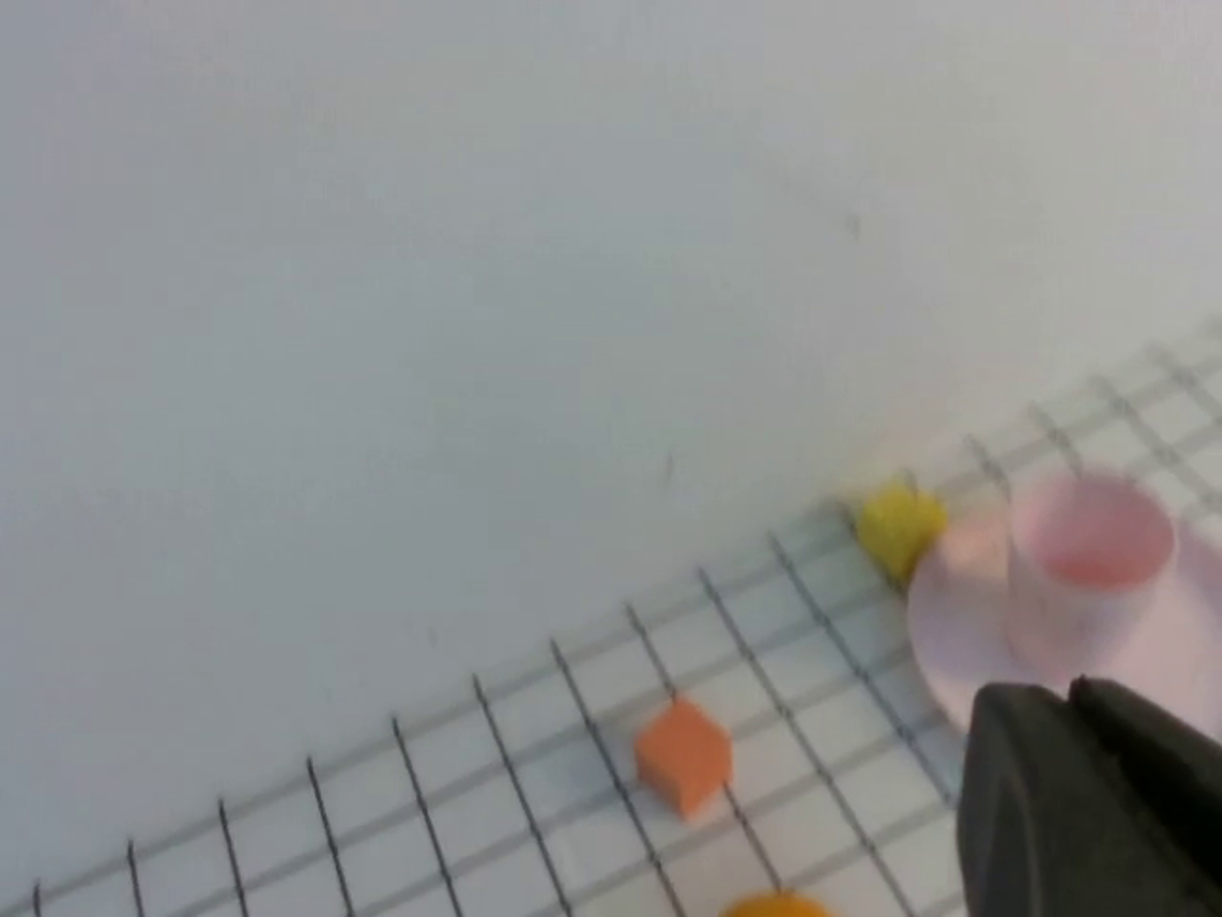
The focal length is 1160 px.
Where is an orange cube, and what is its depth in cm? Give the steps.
Pixel: (684, 759)
Edge pixels: (651, 723), (717, 789)
Size in the image = sqrt((717 - 651)^2 + (789 - 723)^2) = 93 px
True size ≈ 4.6 cm
Distance = focal length * true size / size in the image = 1160 * 4.6 / 93 = 57.4 cm
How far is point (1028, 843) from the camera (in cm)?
9.1
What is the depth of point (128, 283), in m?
0.41
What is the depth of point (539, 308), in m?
0.51
